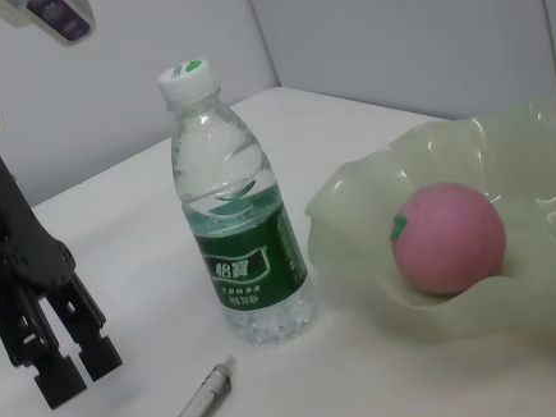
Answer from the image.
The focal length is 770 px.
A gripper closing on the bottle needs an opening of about 0.06 m.
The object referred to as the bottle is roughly 0.18 m long.
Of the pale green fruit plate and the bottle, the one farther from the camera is the pale green fruit plate.
